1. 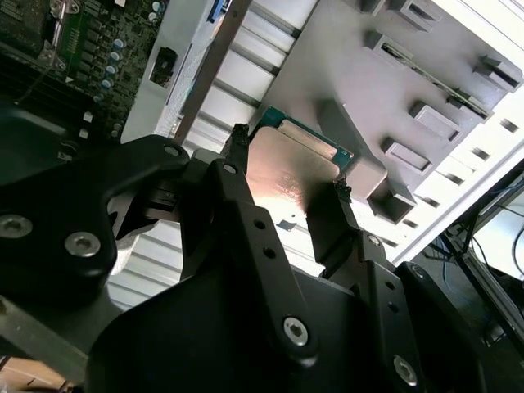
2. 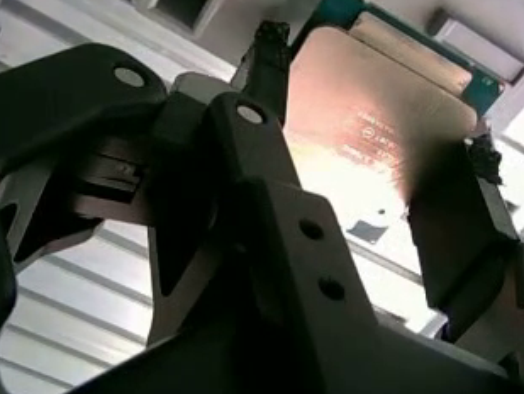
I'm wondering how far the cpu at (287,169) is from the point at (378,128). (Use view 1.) roughly 248 mm
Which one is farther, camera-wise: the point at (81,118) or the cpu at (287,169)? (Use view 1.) the point at (81,118)
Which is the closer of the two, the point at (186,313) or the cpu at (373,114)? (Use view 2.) the point at (186,313)
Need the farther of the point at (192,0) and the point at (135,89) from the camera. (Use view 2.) the point at (192,0)
